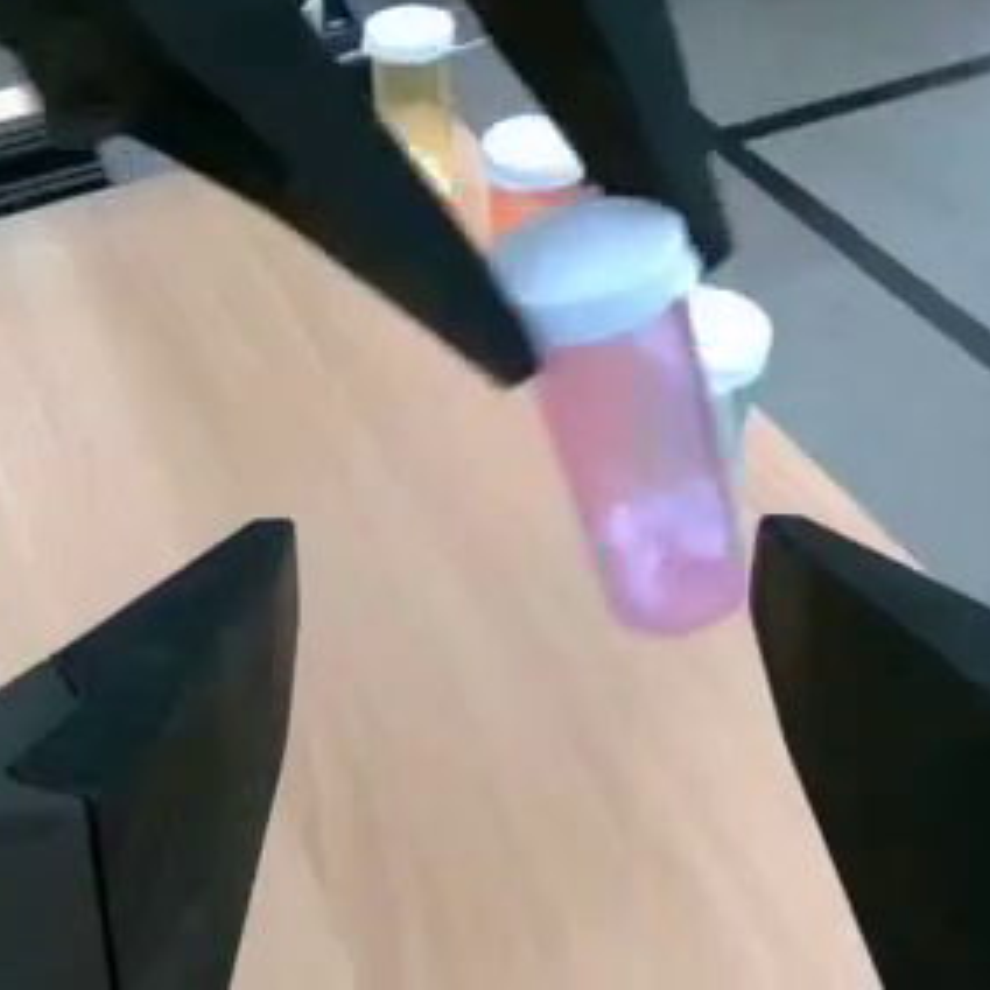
To stack the pink bottle located at 599,260 on top of the ribbed white cap located at 414,29, which way across the picture must the pink bottle located at 599,260 be moved, right or left? left
Packing a shelf left to right in the order shown in the photo, does the ribbed white cap located at 414,29 go in after or before the pink bottle located at 599,260? before
